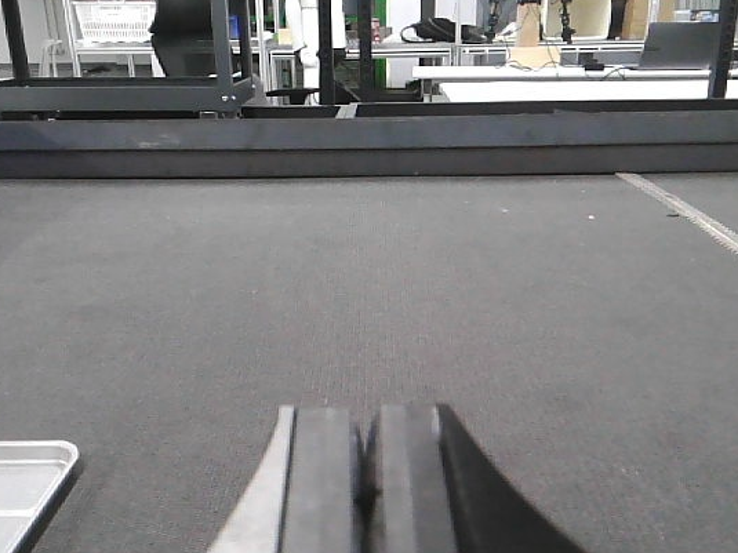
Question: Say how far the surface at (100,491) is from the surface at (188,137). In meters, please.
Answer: 0.697 m

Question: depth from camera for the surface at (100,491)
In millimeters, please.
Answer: 336 mm

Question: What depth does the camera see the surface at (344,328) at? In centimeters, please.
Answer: 50.8 cm

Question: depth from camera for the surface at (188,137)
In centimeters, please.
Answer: 95.1 cm

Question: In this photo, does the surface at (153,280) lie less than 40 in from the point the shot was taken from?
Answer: yes

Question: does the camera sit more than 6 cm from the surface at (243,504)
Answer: yes

